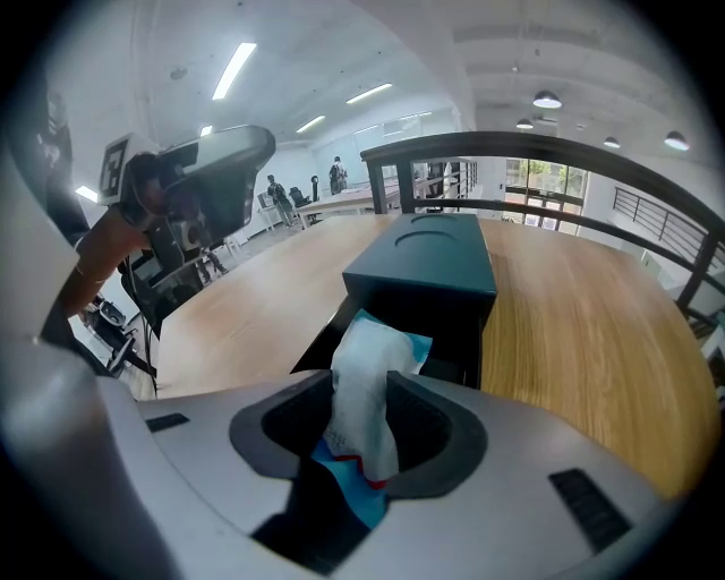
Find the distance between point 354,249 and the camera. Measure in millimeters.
Looks like 432 mm.
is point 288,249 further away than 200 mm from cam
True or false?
True.
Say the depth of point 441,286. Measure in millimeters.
I'd say 143 mm.
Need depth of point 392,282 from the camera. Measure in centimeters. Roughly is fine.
Around 17 cm.
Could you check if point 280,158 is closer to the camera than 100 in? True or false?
False.
